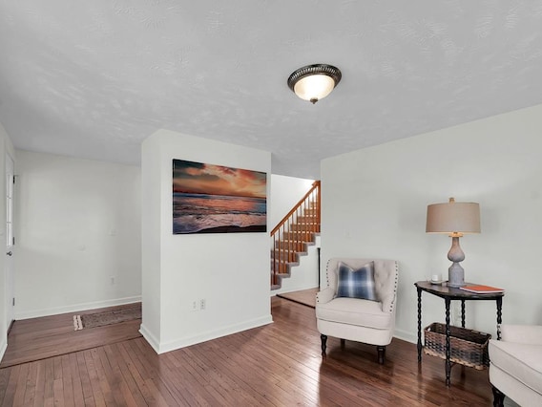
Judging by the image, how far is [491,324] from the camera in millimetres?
2754

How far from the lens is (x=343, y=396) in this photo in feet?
7.24

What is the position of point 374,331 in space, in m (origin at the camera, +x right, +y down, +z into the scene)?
(0.93, 1.15, 2.67)

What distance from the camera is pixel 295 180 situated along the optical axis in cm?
674

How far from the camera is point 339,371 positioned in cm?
259

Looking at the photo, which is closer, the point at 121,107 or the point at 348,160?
the point at 121,107

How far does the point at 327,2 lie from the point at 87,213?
441cm

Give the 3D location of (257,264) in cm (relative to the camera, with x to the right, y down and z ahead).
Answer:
(-19, 78, 373)

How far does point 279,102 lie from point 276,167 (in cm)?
243

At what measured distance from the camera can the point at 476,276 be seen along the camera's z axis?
9.39ft

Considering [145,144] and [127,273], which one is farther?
[127,273]

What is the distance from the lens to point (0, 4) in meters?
1.21

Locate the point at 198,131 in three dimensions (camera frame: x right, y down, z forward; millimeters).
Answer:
(-770, -756, 3005)

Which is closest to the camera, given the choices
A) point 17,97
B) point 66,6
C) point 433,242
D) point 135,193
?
point 66,6

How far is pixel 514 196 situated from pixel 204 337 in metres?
3.30

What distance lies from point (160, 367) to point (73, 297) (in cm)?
247

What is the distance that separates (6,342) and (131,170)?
275 cm

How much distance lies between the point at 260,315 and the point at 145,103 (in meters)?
2.81

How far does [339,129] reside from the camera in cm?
303

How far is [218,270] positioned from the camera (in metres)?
3.34

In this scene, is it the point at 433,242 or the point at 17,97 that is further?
the point at 433,242

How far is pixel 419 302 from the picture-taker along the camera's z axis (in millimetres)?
2859

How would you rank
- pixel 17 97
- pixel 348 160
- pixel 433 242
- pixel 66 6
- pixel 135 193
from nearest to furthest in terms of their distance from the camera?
pixel 66 6
pixel 17 97
pixel 433 242
pixel 348 160
pixel 135 193
